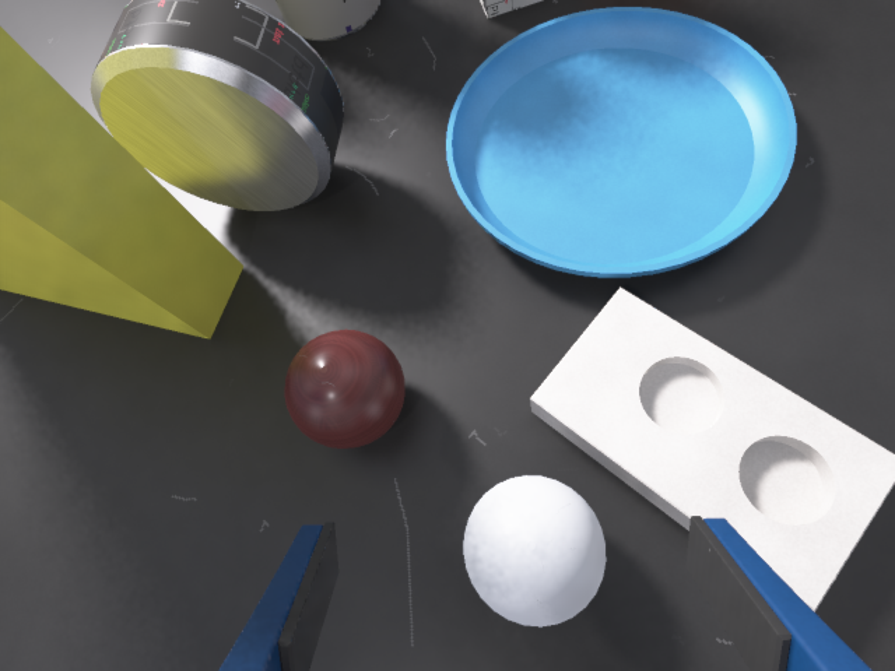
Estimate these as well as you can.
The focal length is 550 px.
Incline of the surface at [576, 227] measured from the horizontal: 0°
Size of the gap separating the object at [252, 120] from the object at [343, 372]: 66 mm
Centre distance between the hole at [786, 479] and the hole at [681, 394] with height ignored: 36 mm
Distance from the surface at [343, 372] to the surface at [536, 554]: 75 mm
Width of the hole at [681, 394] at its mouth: 25 mm
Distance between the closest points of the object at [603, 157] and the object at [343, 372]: 57 mm
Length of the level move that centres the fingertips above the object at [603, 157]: 159 mm
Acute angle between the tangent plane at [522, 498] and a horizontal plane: 39°
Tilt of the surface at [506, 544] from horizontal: 20°
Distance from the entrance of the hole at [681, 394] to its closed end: 6 mm
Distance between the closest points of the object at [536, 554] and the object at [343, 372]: 38 mm
